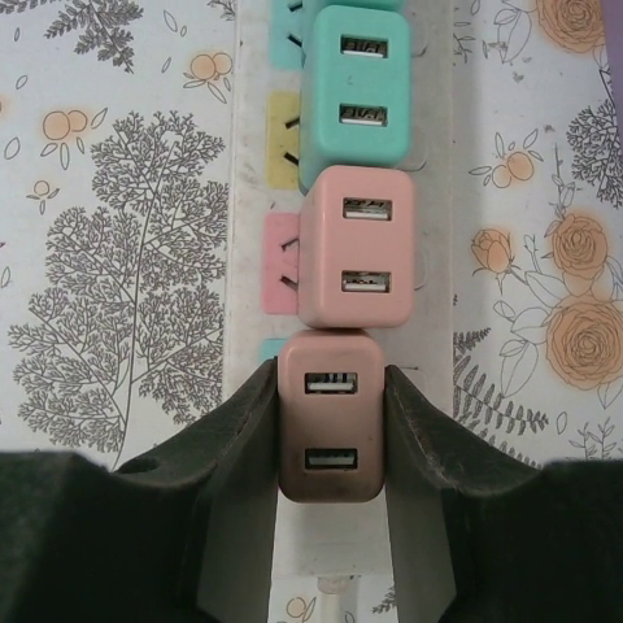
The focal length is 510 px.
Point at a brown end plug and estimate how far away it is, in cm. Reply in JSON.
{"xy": [331, 441], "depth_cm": 12.2}
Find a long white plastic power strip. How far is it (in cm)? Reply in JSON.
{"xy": [434, 195], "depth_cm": 18.0}
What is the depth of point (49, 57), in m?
0.19
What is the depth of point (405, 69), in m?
0.13
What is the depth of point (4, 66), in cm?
19.0
